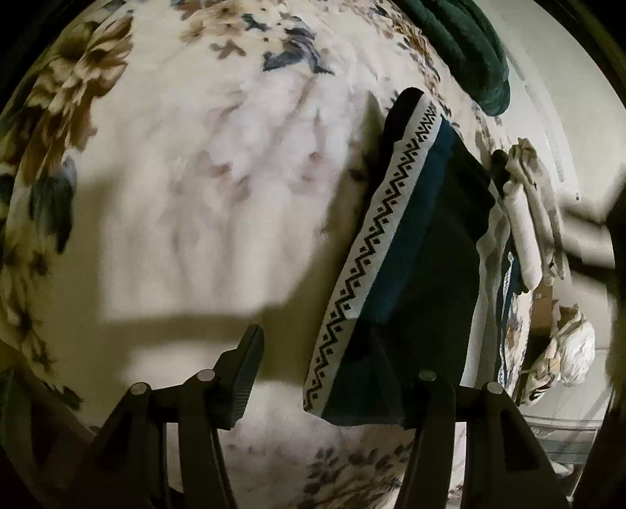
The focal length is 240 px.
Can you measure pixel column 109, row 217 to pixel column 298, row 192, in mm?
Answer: Approximately 106 millimetres.
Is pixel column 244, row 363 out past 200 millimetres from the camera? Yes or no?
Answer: no
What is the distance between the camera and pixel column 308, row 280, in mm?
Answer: I'd estimate 134 millimetres.
